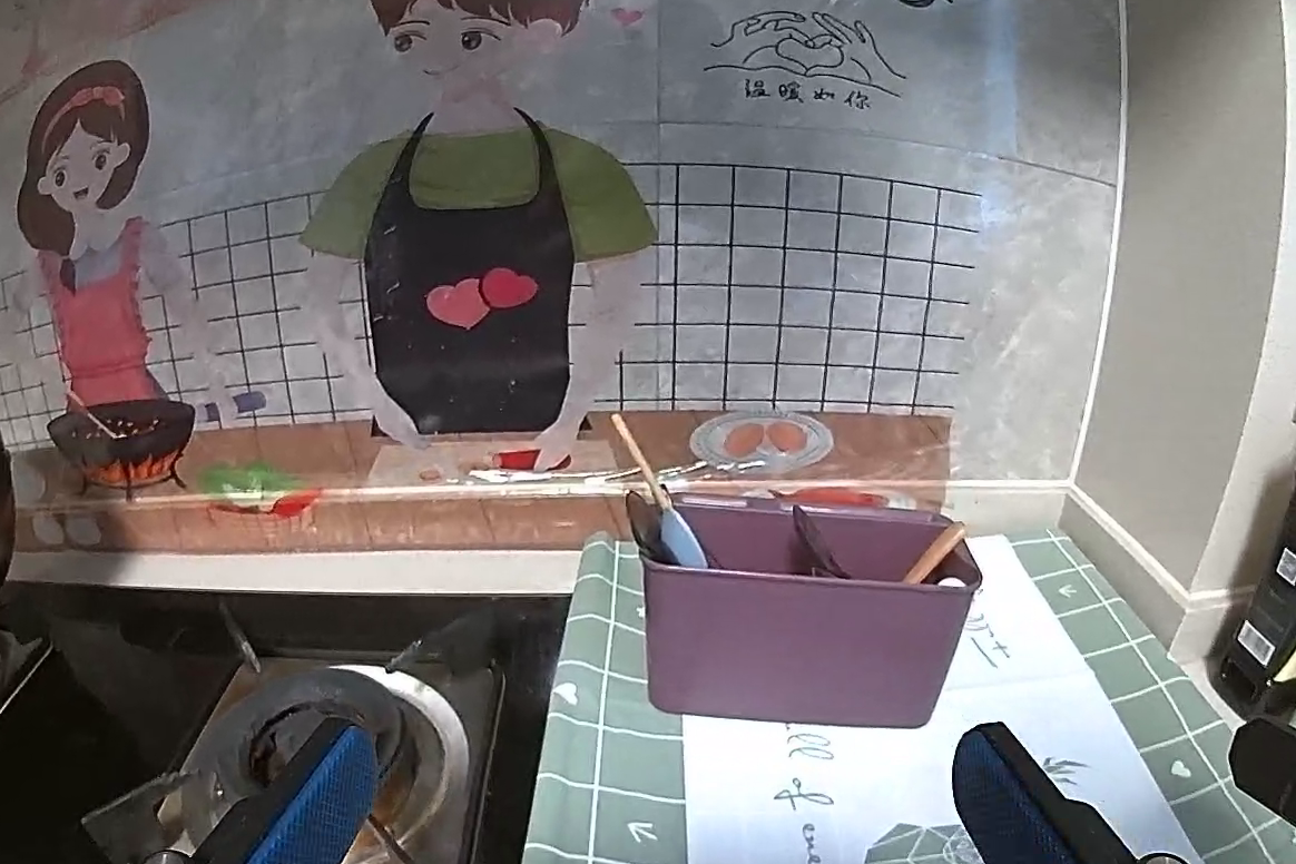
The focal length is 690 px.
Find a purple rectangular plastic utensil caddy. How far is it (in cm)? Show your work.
Location: (761, 639)
Edges: (645, 601), (963, 624)
Size in the image = sqrt((963 - 645)**2 + (624 - 601)**2) = 319 px
Real size ~ 18.0 cm
Distance = focal length * real size / size in the image = 690 * 18.0 / 319 = 38.9 cm
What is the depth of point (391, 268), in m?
0.473
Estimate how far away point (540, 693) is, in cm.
41.5
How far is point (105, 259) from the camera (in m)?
0.435
